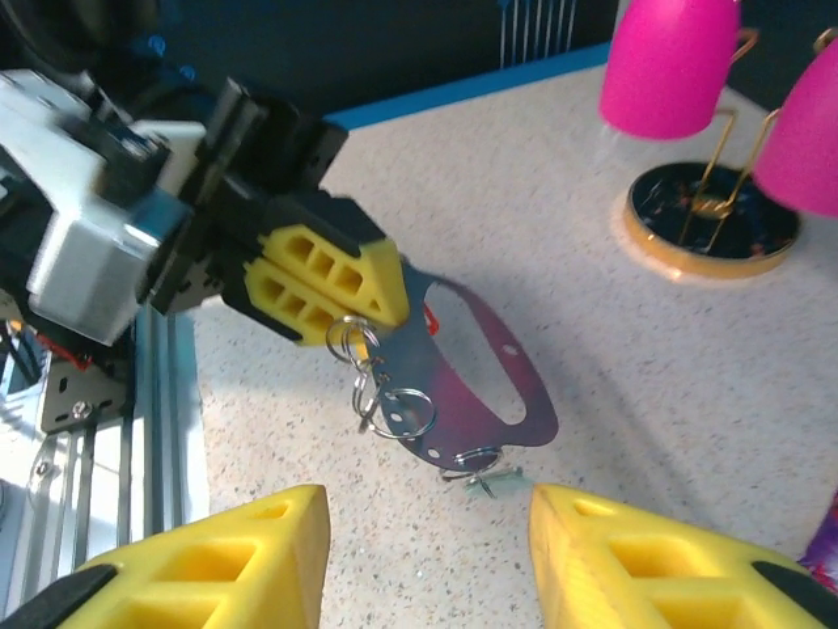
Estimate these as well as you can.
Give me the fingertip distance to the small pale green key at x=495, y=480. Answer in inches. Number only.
11.2
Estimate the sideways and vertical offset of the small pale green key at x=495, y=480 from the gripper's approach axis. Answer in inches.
2.0 right, 7.5 down
